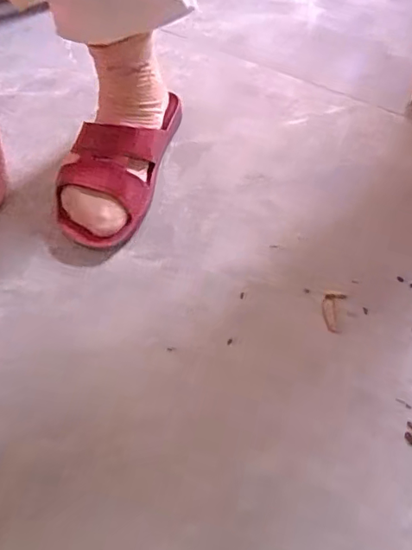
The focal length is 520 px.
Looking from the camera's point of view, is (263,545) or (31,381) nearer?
(263,545)

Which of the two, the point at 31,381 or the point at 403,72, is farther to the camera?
the point at 403,72

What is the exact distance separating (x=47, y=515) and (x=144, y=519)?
6.9cm

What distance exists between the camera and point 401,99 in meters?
0.66

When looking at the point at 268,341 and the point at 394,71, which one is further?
the point at 394,71

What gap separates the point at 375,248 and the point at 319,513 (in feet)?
0.85

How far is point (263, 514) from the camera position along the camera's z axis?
0.39 meters

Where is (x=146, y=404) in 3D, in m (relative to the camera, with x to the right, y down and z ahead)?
(-0.047, 0.102, 0.447)

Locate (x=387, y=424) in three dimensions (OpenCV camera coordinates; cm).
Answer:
(14.8, 11.6, 42.2)

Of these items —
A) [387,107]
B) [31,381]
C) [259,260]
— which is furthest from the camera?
[387,107]

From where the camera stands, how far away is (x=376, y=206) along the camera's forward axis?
1.880ft

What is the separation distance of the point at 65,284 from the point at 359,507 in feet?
1.06

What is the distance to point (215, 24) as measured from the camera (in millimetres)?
796

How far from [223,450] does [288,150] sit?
14.31 inches

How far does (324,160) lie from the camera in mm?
612

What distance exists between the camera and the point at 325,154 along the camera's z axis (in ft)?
2.03

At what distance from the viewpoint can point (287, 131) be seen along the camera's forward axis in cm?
64.3

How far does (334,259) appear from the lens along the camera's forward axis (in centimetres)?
51.7

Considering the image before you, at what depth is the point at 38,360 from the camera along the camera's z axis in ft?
1.51

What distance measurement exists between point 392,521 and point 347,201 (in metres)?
0.33

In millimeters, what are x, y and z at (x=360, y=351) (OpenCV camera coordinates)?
(139, 64, 459)

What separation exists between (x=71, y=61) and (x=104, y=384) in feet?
1.73

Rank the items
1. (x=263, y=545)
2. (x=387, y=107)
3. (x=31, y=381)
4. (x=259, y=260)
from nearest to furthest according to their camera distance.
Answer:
(x=263, y=545)
(x=31, y=381)
(x=259, y=260)
(x=387, y=107)
